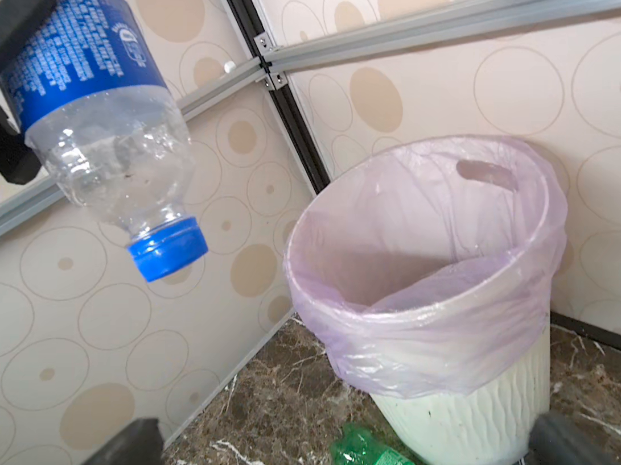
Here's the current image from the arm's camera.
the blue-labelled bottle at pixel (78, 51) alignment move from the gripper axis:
0.098 meters left / 0.076 meters up
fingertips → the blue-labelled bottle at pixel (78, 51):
0.154 meters
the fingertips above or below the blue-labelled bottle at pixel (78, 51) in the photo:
below
